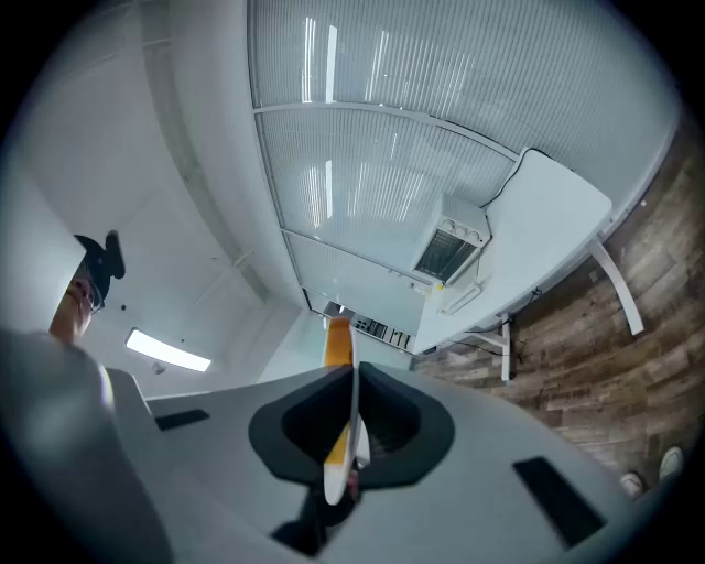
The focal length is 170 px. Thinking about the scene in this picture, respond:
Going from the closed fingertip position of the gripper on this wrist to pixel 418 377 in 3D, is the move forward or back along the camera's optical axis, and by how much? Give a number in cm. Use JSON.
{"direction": "back", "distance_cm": 2.8}

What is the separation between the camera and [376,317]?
2200 millimetres

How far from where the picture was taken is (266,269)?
2.535m

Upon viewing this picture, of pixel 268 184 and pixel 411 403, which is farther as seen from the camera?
pixel 268 184

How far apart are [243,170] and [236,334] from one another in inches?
111.26

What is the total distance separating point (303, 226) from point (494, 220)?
4.699 ft

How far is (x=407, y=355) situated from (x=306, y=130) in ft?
10.575

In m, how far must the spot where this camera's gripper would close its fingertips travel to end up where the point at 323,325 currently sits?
3.168

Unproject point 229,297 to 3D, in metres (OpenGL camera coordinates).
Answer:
(-2.066, -0.290, -2.386)

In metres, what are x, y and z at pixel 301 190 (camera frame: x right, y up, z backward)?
(-0.411, 0.704, -1.171)

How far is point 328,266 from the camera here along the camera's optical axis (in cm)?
178.3

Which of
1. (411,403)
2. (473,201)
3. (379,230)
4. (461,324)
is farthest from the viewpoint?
(379,230)

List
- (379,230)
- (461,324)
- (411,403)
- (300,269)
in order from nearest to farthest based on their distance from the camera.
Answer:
(411,403)
(461,324)
(379,230)
(300,269)

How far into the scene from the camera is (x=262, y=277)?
284.2cm

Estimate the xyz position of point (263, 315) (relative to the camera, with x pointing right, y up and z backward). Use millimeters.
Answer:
(-1864, -724, -3157)

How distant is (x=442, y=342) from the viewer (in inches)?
29.20

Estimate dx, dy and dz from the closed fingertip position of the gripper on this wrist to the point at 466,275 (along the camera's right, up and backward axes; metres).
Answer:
(0.567, 0.076, -0.635)

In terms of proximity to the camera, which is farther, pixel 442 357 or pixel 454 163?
pixel 442 357

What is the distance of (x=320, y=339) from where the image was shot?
299.7 centimetres

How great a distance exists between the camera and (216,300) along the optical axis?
213.9 cm

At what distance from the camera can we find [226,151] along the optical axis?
1.069 metres

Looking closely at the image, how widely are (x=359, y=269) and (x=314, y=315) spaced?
1969mm

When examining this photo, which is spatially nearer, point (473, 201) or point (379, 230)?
point (473, 201)

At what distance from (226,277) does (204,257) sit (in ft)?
1.494

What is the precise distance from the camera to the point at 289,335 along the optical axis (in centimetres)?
302.7

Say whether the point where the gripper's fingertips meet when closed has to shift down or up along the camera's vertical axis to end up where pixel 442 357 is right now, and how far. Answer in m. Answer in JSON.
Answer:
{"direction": "down", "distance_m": 0.972}

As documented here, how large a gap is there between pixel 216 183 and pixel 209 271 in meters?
1.195
